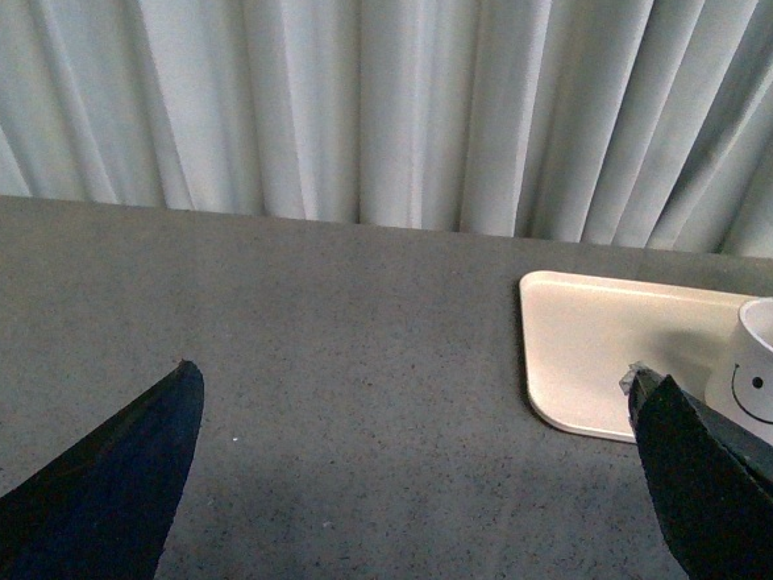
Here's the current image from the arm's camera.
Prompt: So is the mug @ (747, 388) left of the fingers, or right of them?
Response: Going by the photo, right.

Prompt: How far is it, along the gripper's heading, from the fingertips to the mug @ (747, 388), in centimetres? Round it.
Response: The mug @ (747, 388) is 20 centimetres ahead.

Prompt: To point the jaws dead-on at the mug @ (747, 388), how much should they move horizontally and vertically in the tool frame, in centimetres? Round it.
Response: The gripper should go 27 centimetres right and 19 centimetres down.

